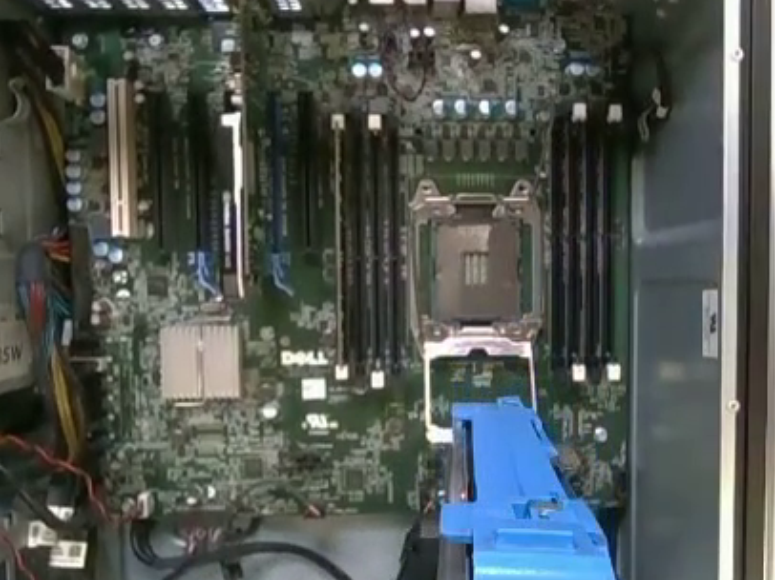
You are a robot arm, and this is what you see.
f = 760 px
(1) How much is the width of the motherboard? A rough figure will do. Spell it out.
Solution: twelve inches
